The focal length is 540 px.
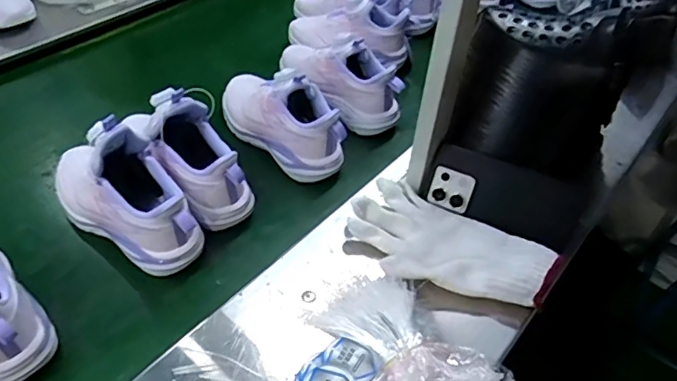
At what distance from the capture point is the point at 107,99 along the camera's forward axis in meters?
0.846

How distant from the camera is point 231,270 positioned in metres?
0.588

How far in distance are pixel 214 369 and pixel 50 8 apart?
74.4 cm

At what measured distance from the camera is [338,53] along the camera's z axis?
0.723 metres

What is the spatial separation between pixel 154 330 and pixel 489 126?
1.350 feet

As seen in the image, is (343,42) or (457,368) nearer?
(457,368)

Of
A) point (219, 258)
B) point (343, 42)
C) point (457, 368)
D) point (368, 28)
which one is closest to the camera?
point (457, 368)

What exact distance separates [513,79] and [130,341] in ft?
1.544

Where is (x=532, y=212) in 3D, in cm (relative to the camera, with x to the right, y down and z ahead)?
(21.4, 2.4, 59.5)

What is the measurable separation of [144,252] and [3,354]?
0.498ft

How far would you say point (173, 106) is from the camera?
572 mm

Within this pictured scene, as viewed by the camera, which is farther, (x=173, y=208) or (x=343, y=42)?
(x=343, y=42)

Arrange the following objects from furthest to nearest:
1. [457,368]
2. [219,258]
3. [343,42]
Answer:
1. [343,42]
2. [219,258]
3. [457,368]

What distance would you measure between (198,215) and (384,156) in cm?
27.9

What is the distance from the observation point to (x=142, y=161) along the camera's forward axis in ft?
1.846

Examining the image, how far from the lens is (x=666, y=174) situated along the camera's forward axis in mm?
1460

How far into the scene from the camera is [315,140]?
64.8 cm

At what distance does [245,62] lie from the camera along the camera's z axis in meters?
0.885

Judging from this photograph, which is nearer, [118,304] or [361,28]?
[118,304]

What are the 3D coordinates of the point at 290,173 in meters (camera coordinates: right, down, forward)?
(-0.062, -0.022, 0.690)

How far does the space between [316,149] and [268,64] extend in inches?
11.22

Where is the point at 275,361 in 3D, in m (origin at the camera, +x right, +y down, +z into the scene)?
(-0.057, 0.154, 0.479)

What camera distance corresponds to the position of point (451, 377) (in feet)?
1.483
